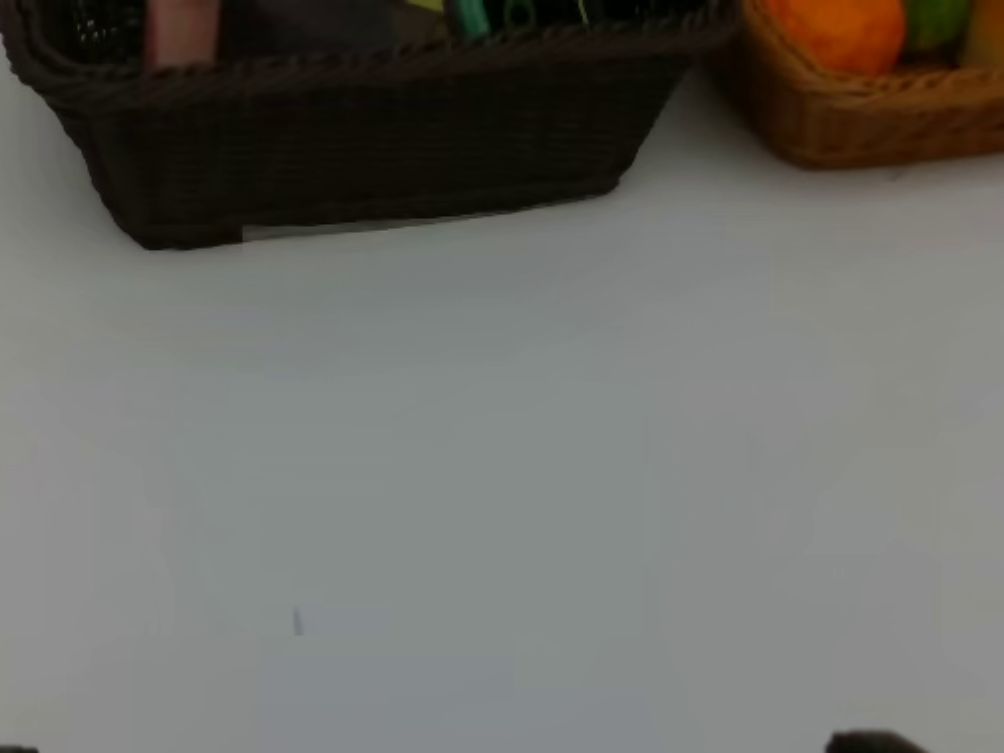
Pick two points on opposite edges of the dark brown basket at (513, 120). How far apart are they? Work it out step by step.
True size: about 24.5 cm
Edges: (62, 124), (651, 124)
Size in the image = 651 - 62 = 589 px
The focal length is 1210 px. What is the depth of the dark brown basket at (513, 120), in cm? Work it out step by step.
Depth = focal length * true size / size in the image = 1210 * 24.5 / 589 = 50.3 cm
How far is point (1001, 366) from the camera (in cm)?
52.2
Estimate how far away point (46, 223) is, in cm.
55.1
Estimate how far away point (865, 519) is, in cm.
46.3
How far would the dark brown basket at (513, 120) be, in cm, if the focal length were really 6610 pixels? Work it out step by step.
Depth = focal length * true size / size in the image = 6610 * 24.5 / 589 = 274.9 cm
